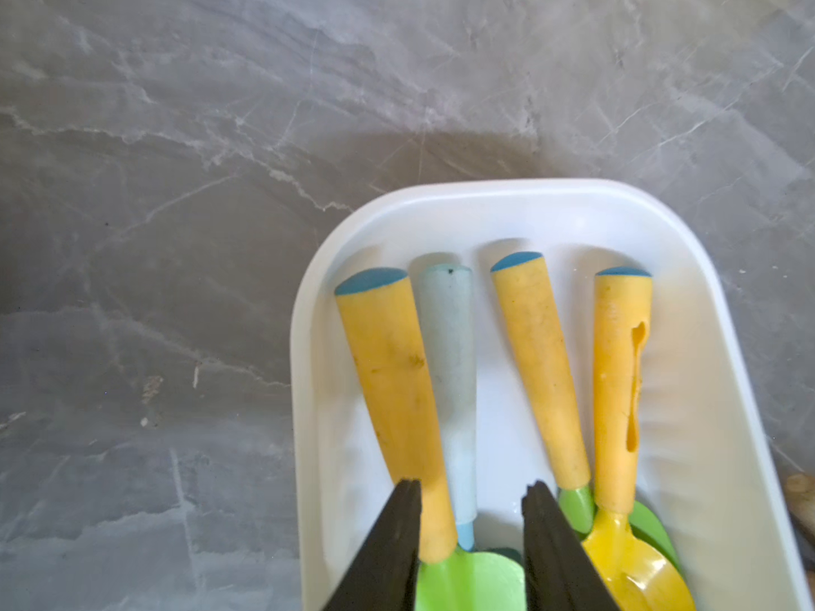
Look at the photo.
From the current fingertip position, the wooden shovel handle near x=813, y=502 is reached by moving 17.9cm to the right, 9.0cm down and 6.3cm forward.
